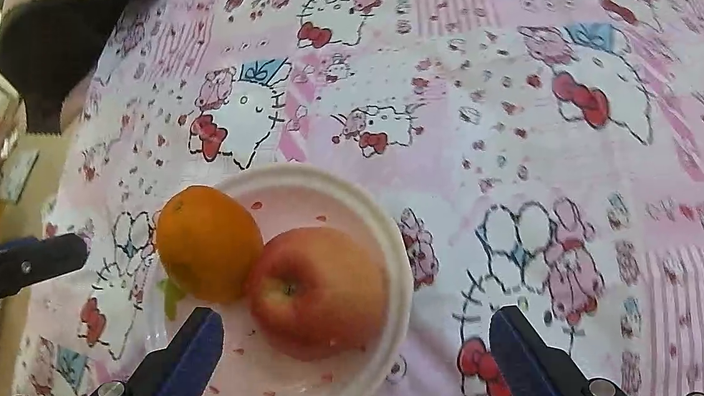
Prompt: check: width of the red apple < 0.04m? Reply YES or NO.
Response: NO

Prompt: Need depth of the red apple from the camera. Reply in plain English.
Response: Maybe 0.195m.

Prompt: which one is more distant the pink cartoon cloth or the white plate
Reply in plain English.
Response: My answer is the pink cartoon cloth.

